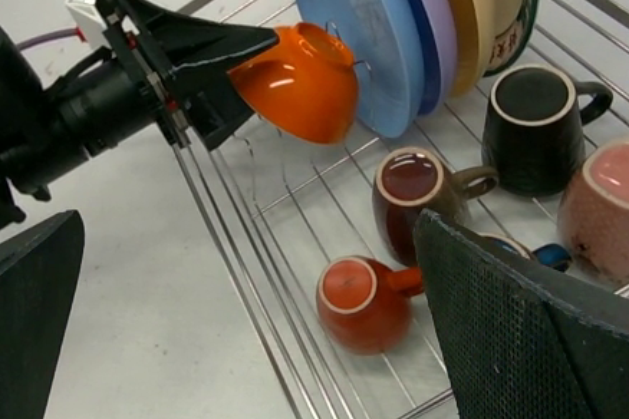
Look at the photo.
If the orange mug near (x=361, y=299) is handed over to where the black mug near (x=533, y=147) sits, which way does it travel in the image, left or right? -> right
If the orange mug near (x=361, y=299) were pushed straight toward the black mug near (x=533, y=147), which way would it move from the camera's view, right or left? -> right
